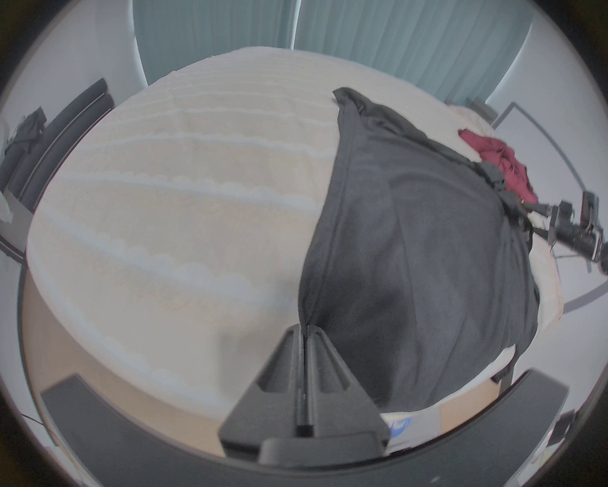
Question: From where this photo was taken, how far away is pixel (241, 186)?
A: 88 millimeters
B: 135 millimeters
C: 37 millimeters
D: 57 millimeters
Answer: B

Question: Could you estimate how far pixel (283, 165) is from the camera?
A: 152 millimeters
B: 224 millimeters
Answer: A

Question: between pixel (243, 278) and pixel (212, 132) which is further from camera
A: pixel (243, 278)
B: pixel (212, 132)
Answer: B

